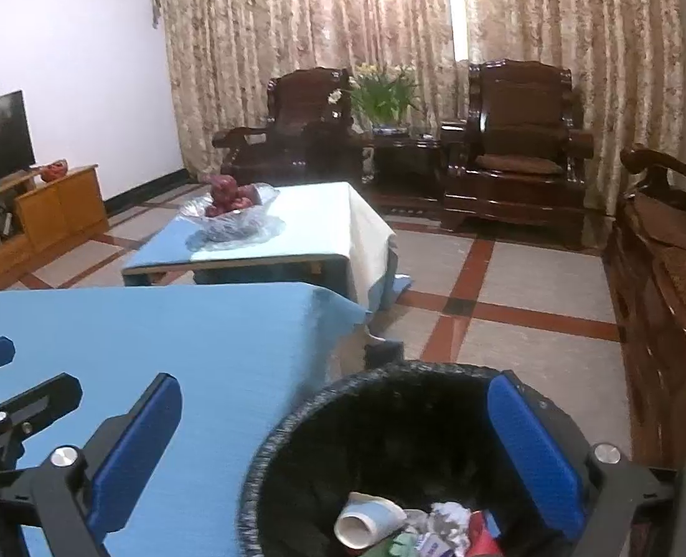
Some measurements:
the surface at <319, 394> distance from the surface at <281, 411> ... 64 mm
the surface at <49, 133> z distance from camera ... 2439 mm
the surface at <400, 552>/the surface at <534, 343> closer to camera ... the surface at <400, 552>
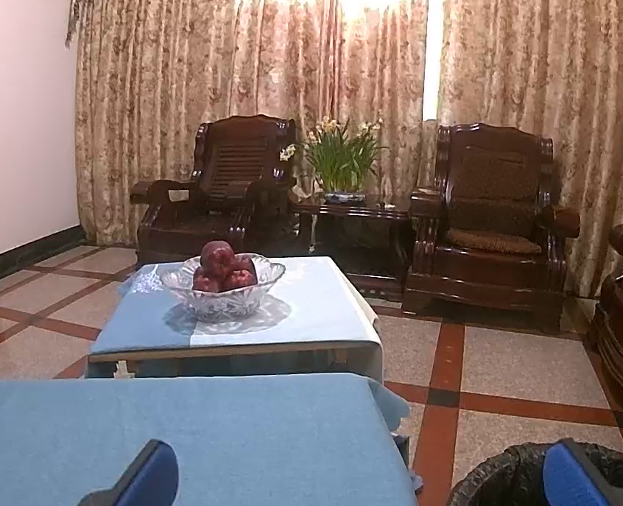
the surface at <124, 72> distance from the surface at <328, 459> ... 3793 mm
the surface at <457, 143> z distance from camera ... 2615 mm
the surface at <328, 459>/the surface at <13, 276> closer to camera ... the surface at <328, 459>
